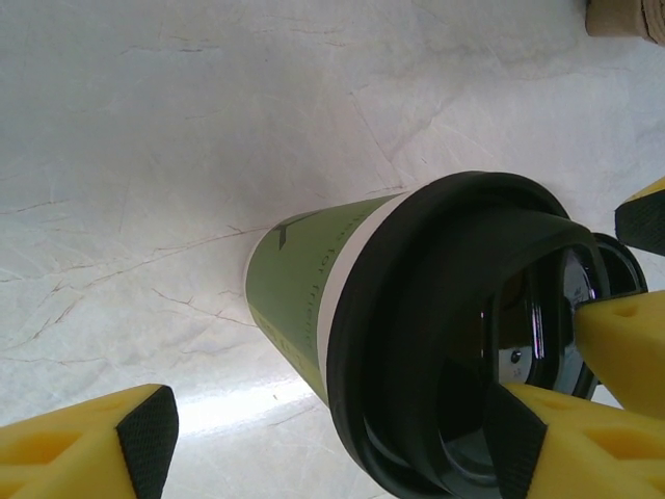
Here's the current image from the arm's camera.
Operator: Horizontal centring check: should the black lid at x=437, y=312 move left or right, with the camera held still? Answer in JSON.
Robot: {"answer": "left"}
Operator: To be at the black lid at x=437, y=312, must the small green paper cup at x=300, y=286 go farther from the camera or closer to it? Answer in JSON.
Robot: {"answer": "closer"}
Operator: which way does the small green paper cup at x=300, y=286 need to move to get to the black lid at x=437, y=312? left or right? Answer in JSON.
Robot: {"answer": "right"}
